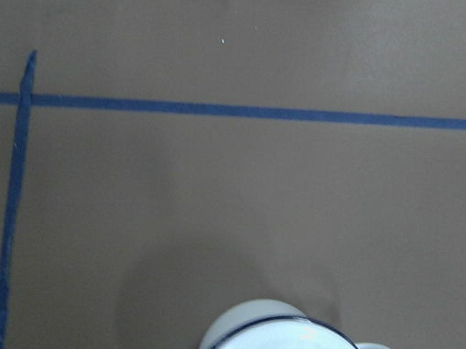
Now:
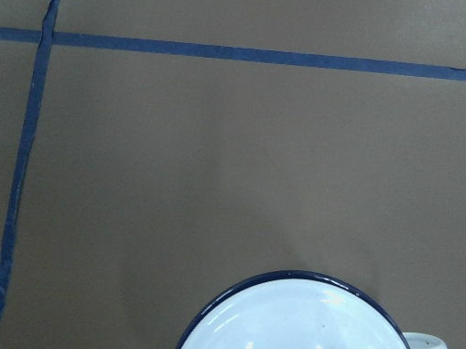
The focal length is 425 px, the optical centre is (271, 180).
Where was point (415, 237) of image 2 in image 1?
[368, 261]
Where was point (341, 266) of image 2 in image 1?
[307, 288]
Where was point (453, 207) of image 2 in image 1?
[398, 233]
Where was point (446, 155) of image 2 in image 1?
[391, 190]
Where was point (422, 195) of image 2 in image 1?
[373, 225]
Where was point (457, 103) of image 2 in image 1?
[399, 146]
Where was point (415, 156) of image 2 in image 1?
[366, 191]
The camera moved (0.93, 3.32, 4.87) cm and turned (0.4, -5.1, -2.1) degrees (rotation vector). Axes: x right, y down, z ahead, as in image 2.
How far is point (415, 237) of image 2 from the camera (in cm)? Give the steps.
Same point in image 1: (368, 261)
Lens distortion: small
Corrected for the turn = (368, 261) rotated by (-0.4, 5.1, 2.1) degrees = (406, 270)
Shift in y = 270 - 237 = 33 px
Pixels from centre = 270 - 180 = 90 px
Depth = (focal length × move down - pixels from centre × move ahead) / shift = (425 × 3.32 - 90 × 4.87) / 33 = (1411 - 438.3) / 33 = 972.7 / 33 = 29.5 cm
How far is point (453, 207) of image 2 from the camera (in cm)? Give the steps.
Same point in image 1: (398, 233)
Lens distortion: small
Corrected for the turn = (398, 233) rotated by (-0.4, 5.1, 2.1) degrees = (438, 243)
Shift in y = 243 - 207 = 36 px
Pixels from centre = 243 - 180 = 63 px
Depth = (focal length × move down - pixels from centre × move ahead) / shift = (425 × 3.32 - 63 × 4.87) / 36 = (1411 - 306.81) / 36 = 1104.19 / 36 = 30.7 cm
